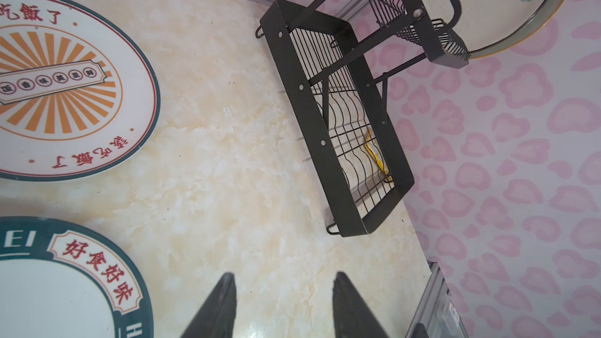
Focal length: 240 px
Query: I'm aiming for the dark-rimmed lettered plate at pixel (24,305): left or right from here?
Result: left
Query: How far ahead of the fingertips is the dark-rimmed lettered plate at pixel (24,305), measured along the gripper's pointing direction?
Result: 0.053 m
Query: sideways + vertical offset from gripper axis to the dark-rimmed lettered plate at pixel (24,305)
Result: left 0.194 m, then down 0.092 m
